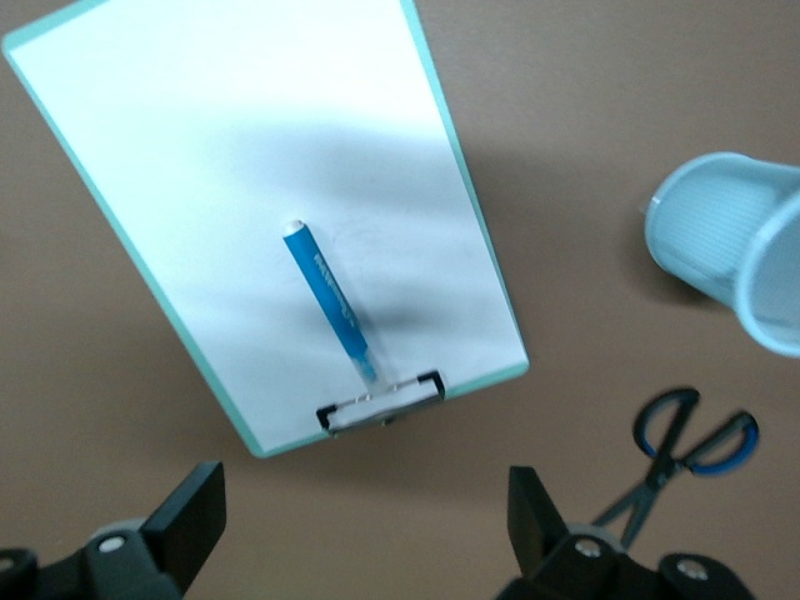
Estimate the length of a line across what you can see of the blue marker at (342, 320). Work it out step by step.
Actual size: about 13.4 cm
Opposite edges: (290, 224), (381, 390)
Apparent size = sqrt((381 - 290)^2 + (390 - 224)^2) = 189 px
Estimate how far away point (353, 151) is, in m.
0.293
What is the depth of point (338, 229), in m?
0.310
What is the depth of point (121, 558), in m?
0.101
